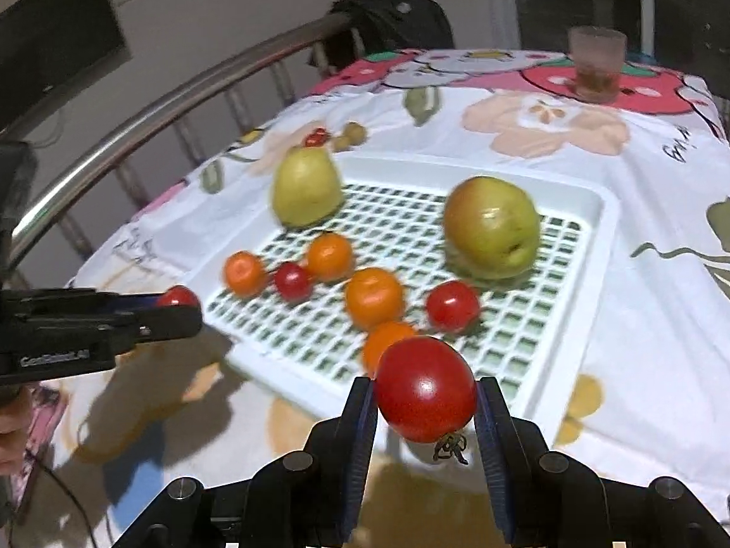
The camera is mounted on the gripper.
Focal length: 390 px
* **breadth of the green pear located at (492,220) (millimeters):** 60
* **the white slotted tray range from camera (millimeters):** 251
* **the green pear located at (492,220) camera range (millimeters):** 225
